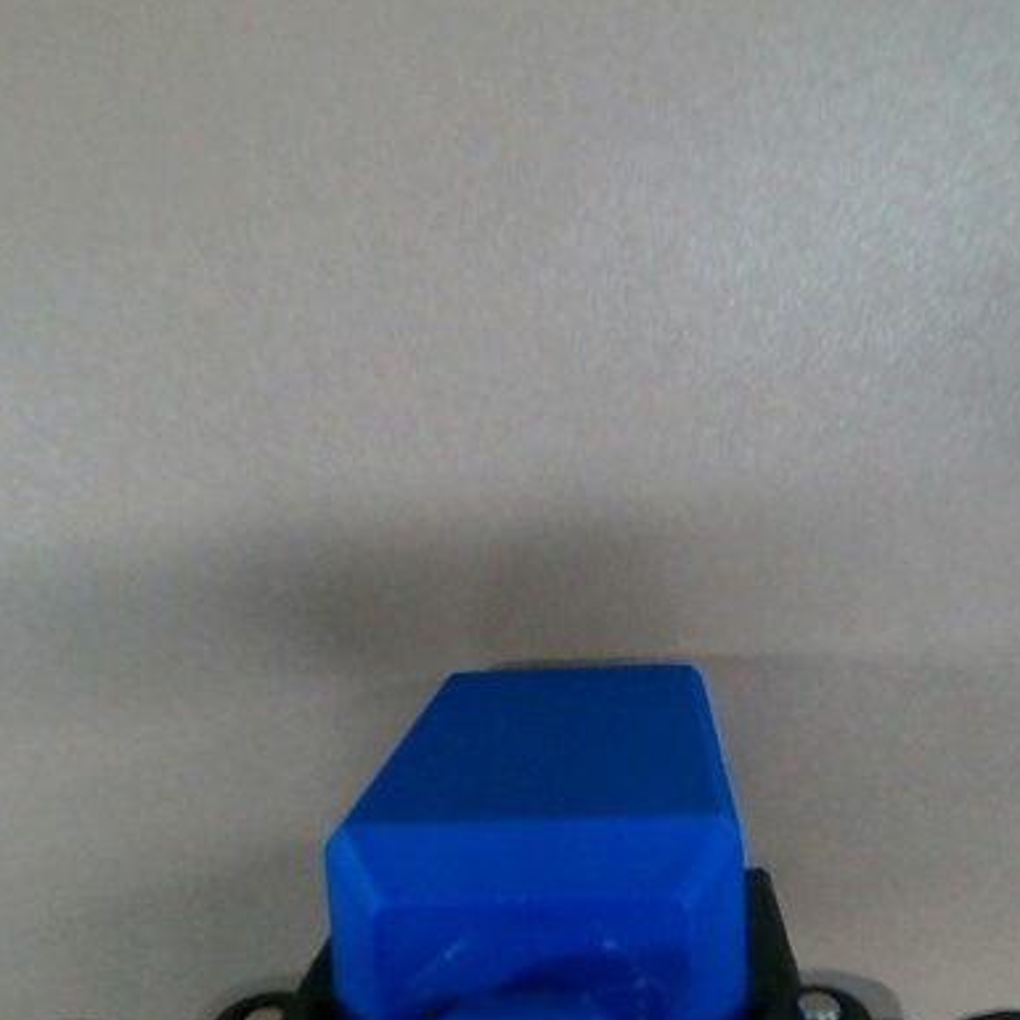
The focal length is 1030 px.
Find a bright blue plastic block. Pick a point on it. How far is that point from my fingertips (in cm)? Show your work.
Where the fingertips would meet: at (575, 895), depth ≈ 15.5 cm
Bright blue plastic block: at (536, 872), depth ≈ 11.0 cm
Ahead = object depth − fingertip depth = 11.0 − 15.5 = -4.5 cm
Right of the fingertips ≈ -0.1 cm
Down from the fingertips ≈ -1.8 cm
Total distance = √(ahead² + right² + down²) = √((-4.5)² + (-0.1)² + (-1.8)²) = 4.8 cm
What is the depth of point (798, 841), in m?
0.185
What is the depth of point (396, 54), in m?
0.169
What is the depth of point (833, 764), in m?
0.183
